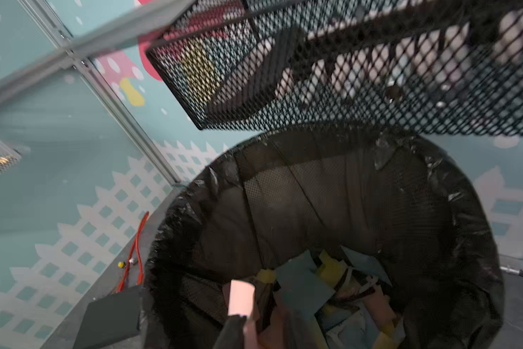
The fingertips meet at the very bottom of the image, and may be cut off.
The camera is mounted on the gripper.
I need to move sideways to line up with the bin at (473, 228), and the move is 0.12 m right.
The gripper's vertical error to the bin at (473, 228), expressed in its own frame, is 0.01 m up.
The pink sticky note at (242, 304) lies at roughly 0.09 m from the camera.
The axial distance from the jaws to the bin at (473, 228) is 0.06 m.
